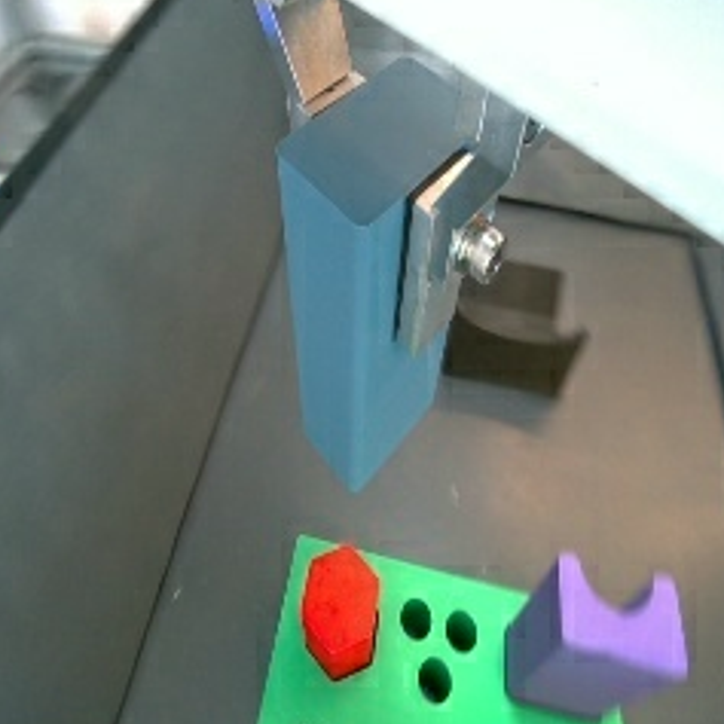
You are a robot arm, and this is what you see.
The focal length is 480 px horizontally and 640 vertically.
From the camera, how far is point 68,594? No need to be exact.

13 inches.

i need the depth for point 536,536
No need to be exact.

16 inches.

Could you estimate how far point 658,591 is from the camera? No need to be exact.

10 inches.

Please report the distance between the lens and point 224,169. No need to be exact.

21 inches.

